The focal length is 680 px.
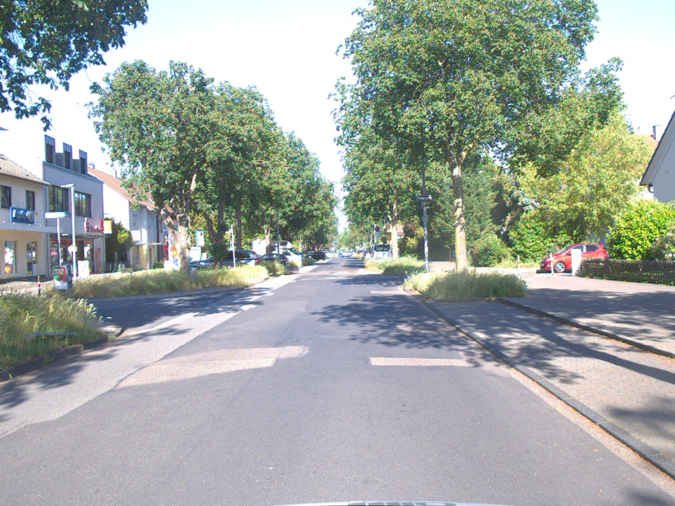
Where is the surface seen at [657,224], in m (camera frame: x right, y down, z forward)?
(10.70, -0.90, 22.38)

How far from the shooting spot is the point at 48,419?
22.8 ft

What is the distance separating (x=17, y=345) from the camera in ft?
35.1

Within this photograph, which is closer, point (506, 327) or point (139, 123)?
point (506, 327)

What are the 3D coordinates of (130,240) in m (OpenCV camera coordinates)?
(-20.47, -1.23, 68.29)

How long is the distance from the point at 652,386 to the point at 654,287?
39.6 feet

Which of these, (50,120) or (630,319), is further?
(50,120)

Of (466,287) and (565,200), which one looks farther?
(565,200)

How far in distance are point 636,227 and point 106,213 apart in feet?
185

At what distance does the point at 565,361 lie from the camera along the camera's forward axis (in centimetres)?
910

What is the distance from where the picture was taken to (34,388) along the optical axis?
8.91 metres

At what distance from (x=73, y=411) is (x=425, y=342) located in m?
5.96

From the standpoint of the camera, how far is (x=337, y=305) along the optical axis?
62.3 feet

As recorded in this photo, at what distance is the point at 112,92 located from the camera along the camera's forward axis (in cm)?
3515

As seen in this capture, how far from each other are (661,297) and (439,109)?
8.29 meters

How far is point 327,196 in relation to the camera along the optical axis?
70528 millimetres

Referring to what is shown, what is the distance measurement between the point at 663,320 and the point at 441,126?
11.4 metres

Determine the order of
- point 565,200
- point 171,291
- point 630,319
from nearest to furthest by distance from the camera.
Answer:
1. point 630,319
2. point 171,291
3. point 565,200

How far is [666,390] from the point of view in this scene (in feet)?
23.1

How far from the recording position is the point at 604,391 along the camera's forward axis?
7.28 metres

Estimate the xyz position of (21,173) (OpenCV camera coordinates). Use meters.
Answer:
(-19.99, -4.77, 43.99)

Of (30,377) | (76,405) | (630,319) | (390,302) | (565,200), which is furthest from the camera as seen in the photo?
(565,200)

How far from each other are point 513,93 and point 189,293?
15.3 meters
